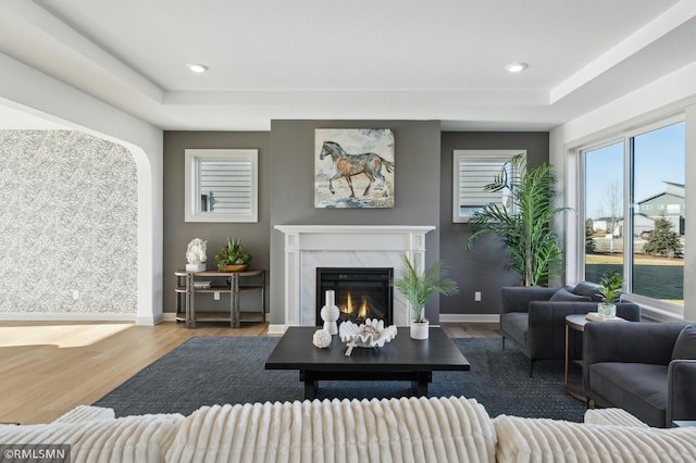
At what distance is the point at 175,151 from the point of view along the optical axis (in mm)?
5215

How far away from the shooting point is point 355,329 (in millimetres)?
2879

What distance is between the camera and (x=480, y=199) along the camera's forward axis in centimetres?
511

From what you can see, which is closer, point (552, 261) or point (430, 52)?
point (430, 52)

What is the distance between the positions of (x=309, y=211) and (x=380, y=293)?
1296mm

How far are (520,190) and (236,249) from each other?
372cm

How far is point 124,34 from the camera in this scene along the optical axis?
289 centimetres

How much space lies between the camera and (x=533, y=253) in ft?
15.0

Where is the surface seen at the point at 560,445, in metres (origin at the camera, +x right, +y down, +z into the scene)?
(0.38, 0.38, 0.68)

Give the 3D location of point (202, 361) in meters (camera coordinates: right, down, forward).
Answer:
(-1.35, 1.21, 3.57)

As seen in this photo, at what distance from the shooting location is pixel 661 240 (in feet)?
11.3

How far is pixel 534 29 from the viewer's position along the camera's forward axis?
9.20 feet

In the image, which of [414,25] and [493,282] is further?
[493,282]

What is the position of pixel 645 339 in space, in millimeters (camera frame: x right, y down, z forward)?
(1892, 688, 2439)

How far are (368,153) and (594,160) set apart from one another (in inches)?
103

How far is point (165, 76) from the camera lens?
3.76 metres

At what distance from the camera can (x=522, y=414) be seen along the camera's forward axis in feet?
8.32

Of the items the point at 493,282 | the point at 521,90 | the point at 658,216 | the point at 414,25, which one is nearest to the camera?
the point at 414,25

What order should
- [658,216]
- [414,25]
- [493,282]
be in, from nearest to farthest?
[414,25] < [658,216] < [493,282]

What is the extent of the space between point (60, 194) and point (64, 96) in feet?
7.36

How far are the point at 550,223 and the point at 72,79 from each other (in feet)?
17.9

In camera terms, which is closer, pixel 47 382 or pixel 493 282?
pixel 47 382

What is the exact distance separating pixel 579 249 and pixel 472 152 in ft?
5.83
